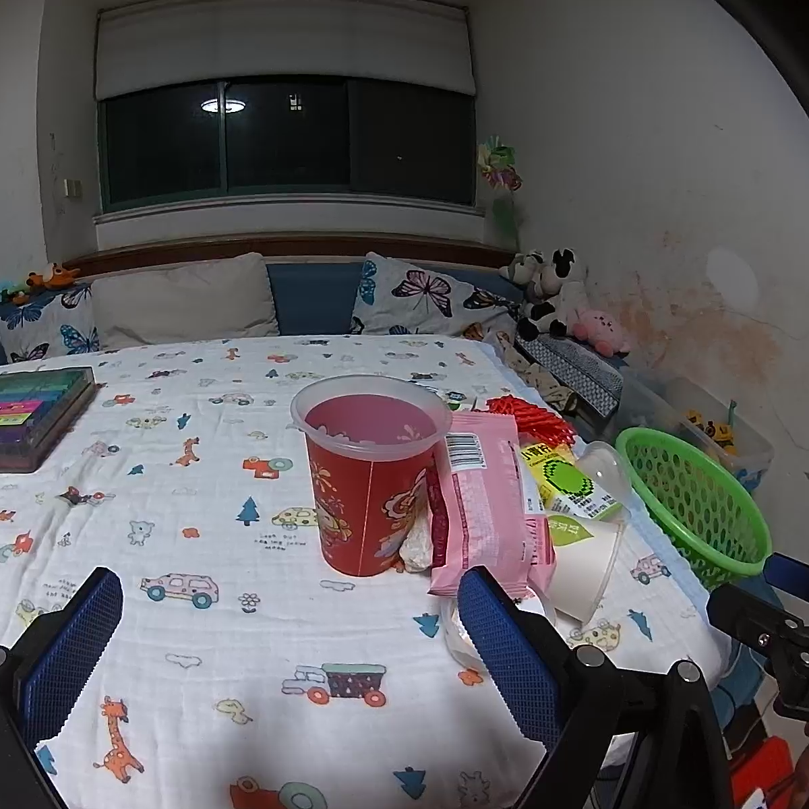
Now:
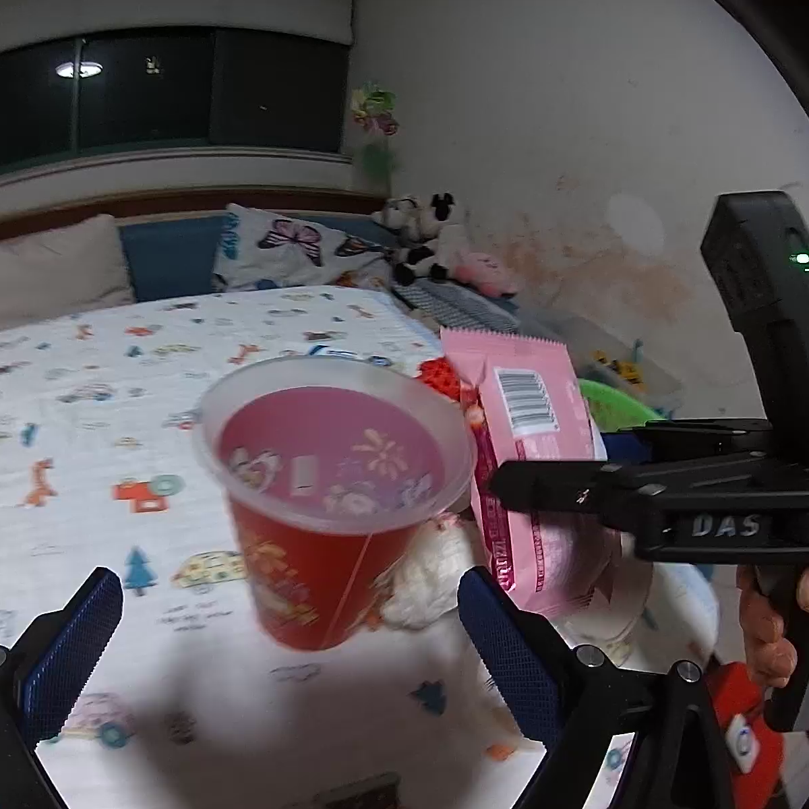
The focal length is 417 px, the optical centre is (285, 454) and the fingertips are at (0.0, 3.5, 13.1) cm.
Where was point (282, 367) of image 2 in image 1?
[366, 380]
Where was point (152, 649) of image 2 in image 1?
[244, 555]
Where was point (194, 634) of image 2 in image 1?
[276, 551]
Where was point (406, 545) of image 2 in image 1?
[404, 484]
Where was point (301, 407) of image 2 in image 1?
[365, 407]
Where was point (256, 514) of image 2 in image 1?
[317, 448]
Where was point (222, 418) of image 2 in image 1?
[313, 405]
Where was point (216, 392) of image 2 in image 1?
[313, 387]
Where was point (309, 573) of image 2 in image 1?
[343, 490]
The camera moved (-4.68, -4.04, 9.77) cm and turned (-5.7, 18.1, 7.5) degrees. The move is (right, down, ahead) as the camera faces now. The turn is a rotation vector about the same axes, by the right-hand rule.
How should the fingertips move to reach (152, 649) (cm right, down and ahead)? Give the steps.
Match in image 1: (244, 555)
Lens distortion: too large to triangulate
Depth by eye ≈ 17.7 cm
Right of the camera ≈ -6.4 cm
Down from the camera ≈ 9.4 cm
Offset = (right, down, depth) - fingertips = (-6.4, 9.4, 17.7) - (0.0, 3.5, 13.1) = (-6.4, 5.9, 4.6) cm
Between the fingers? no
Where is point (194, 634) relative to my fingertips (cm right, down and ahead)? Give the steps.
Match in image 1: (276, 551)
Lens distortion: too large to triangulate
Depth by eye ≈ 18.6 cm
Right of the camera ≈ -4.4 cm
Down from the camera ≈ 8.7 cm
Offset = (right, down, depth) - fingertips = (-4.4, 8.7, 18.6) - (0.0, 3.5, 13.1) = (-4.4, 5.2, 5.5) cm
Between the fingers? no
